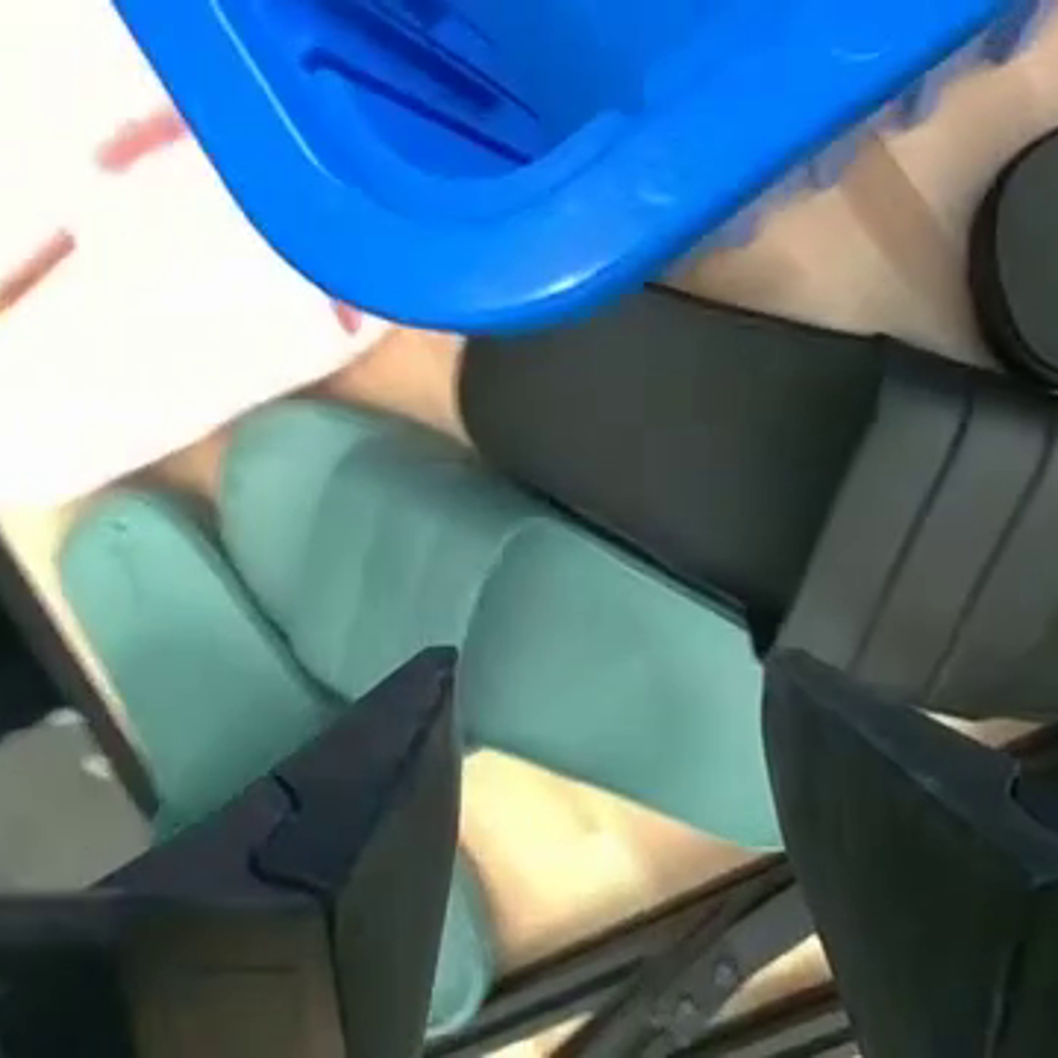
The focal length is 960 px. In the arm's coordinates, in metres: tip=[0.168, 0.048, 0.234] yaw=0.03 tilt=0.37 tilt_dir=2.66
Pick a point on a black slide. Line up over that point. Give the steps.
Black slide: pixel (874, 501)
Where the gripper would land: (793, 460)
Offset right in the picture ≈ 0.026 m
Offset up in the picture ≈ -0.005 m
Picture right, in the arm's axes = (cos(yaw), sin(yaw)) = (cos(0.03), sin(0.03)) = (1.000, 0.030)
Picture up, in the arm's axes = (-sin(yaw), cos(yaw)) = (-0.030, 1.000)
Move = offset right · picture right + offset up · picture up = 0.026 · (1.000, 0.030) + (-0.005) · (-0.030, 1.000) = (0.026, -0.004) m
Goal = tip + move = (0.168, 0.048) + (0.026, -0.004) = (0.194, 0.044) m
Length of the move = √(0.026² + (-0.004)²) = 0.026 m
Lined up to begin with (within 0.02 m)? 0.026 ≥ 0.02, so no
